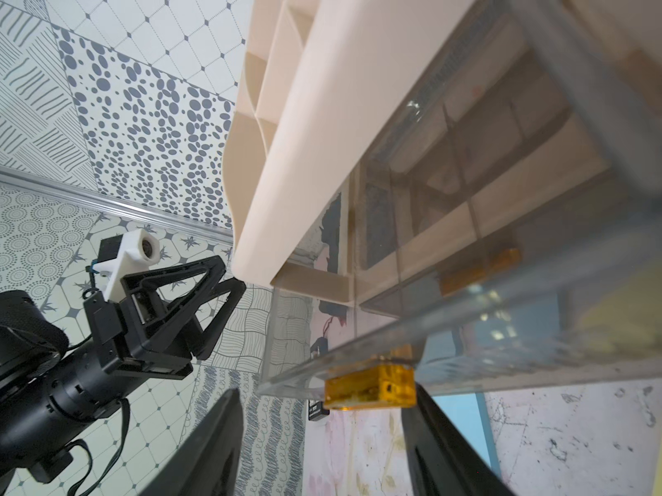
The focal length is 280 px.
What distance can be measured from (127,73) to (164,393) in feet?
1.908

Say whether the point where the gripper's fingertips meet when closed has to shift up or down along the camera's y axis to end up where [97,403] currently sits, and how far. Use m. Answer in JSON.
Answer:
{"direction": "down", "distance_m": 0.067}

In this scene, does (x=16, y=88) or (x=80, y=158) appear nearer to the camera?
(x=16, y=88)

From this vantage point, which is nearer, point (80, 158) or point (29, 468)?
point (29, 468)

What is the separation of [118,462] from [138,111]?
2.027 feet

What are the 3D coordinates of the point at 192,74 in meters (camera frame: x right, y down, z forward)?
(-0.236, -0.276, 0.458)

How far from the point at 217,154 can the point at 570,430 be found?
25.50 inches

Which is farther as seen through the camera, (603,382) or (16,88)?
(16,88)

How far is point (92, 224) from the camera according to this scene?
66.8cm

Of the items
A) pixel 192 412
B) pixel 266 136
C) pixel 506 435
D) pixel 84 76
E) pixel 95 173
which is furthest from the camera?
pixel 95 173

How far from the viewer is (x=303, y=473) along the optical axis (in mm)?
592

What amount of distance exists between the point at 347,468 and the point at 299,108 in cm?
52.3

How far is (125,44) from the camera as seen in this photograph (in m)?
0.422

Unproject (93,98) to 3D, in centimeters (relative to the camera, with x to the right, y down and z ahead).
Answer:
(-44.1, -25.8, 49.2)

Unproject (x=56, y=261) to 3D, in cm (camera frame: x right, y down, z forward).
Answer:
(-62.0, 2.8, 60.0)

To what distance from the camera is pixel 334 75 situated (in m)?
0.071

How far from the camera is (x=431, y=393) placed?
0.134m

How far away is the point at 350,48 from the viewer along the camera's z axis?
0.216 feet

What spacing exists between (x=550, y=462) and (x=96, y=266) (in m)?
0.422

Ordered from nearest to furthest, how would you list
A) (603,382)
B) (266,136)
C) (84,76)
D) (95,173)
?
1. (266,136)
2. (603,382)
3. (84,76)
4. (95,173)

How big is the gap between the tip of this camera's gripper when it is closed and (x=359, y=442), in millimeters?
418

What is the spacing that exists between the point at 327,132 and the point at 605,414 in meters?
0.260

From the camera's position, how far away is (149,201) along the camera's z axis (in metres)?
0.706

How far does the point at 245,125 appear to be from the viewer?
0.250 metres

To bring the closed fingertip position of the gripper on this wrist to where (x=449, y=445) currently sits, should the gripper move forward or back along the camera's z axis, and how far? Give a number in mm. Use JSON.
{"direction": "back", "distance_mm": 23}

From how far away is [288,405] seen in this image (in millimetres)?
680

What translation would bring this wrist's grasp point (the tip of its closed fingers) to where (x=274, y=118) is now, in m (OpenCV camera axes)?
(-0.027, -0.113, 0.050)
